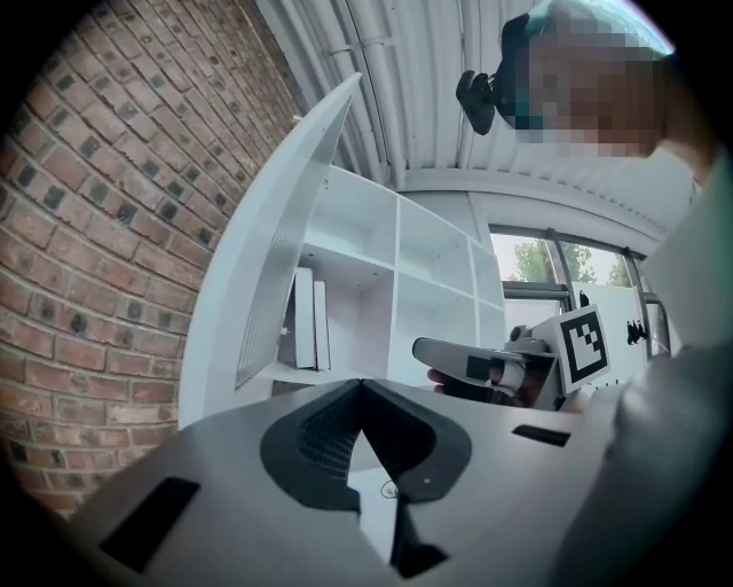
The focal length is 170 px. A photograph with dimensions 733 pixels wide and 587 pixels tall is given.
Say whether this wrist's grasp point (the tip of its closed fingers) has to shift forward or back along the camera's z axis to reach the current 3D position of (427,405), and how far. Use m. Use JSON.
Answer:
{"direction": "back", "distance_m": 0.040}

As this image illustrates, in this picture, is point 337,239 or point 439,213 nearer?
point 337,239

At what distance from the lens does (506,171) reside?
115.2 centimetres

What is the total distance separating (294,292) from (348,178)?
0.43 m

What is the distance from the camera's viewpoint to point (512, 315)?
1.24 metres

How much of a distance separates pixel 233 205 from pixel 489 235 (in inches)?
61.41

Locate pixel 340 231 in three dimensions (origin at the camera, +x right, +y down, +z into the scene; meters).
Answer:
(-0.104, -0.270, 0.732)

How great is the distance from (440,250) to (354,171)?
33.27 inches

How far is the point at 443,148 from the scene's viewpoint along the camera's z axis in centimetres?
114.5

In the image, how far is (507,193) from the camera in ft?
3.86

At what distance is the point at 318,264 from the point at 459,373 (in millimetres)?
459

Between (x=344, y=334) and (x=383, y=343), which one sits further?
(x=344, y=334)

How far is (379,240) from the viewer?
0.65 metres

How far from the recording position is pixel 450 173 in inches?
50.56

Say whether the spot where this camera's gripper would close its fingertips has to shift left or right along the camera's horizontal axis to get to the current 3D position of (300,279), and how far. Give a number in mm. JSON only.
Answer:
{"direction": "left", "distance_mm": 179}

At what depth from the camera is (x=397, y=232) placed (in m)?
0.55

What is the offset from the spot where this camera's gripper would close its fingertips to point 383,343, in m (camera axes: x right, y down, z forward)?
(0.044, 0.088, 0.356)

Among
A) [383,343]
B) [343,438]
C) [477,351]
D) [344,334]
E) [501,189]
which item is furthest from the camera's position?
[501,189]

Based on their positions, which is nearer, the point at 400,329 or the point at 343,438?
the point at 343,438

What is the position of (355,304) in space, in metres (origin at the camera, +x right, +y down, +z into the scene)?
(-0.034, 0.047, 0.665)

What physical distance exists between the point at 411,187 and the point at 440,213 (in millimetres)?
362

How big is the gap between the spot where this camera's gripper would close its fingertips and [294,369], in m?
0.35

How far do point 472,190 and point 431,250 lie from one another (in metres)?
1.01

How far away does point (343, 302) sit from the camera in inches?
25.59

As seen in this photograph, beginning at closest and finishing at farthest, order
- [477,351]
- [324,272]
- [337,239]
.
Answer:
[477,351]
[324,272]
[337,239]

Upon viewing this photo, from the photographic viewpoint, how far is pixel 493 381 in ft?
0.41

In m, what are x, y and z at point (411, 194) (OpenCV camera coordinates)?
(0.441, -0.913, 1.455)
